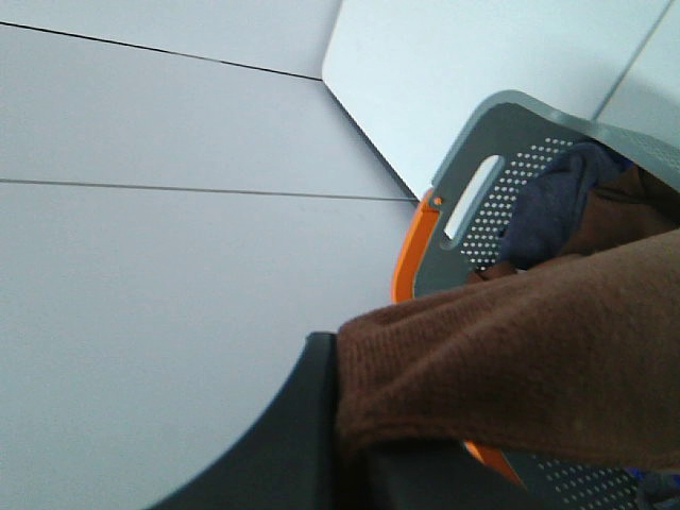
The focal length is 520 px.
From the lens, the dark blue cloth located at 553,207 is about 48.1 cm away.
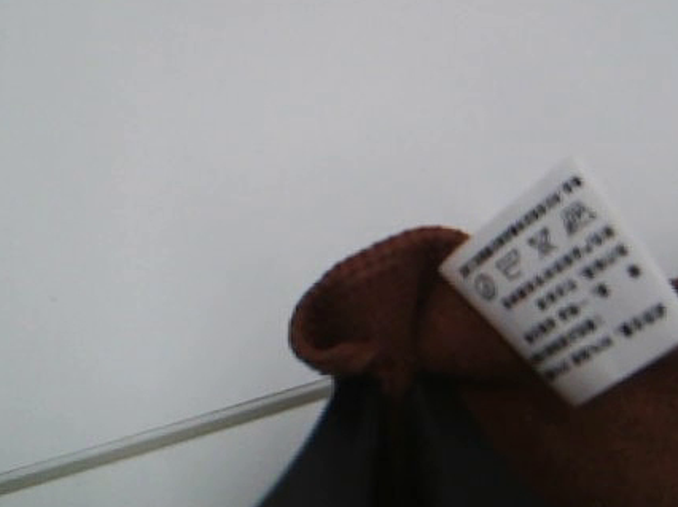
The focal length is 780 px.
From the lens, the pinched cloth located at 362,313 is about 11.9 cm away.
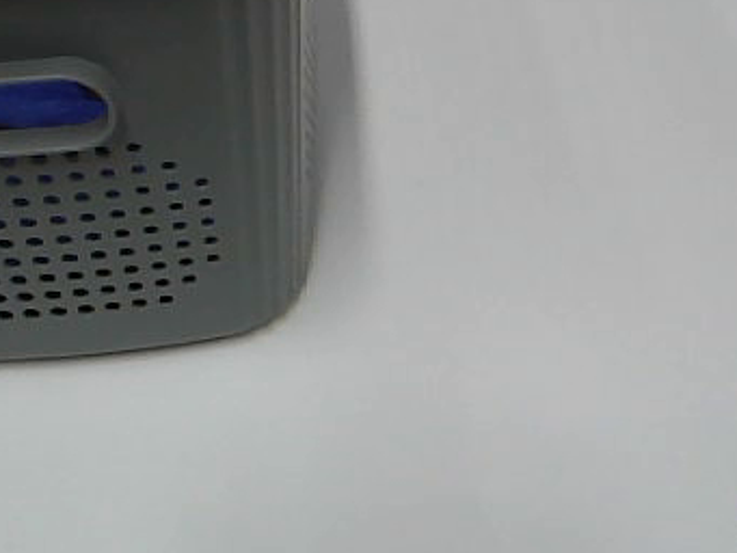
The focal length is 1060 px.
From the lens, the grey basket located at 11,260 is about 38.5 cm away.
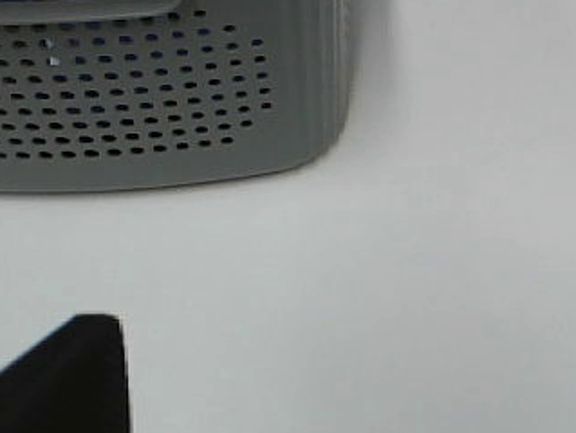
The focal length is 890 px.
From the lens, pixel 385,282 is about 40.9 cm away.
